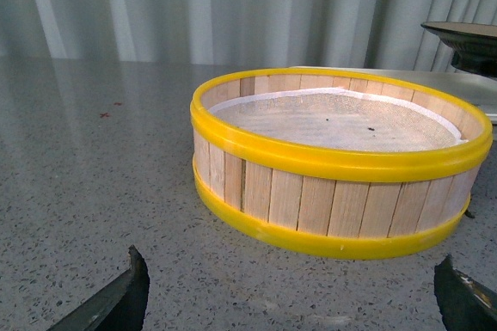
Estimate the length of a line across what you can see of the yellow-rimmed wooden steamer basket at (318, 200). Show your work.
True size: about 17.7 cm
Edges: (195, 148), (474, 179)
Apparent size = sqrt((474 - 195)^2 + (179 - 148)^2) = 281 px
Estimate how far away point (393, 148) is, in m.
0.28
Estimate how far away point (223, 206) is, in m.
0.22
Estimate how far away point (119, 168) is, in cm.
28.9
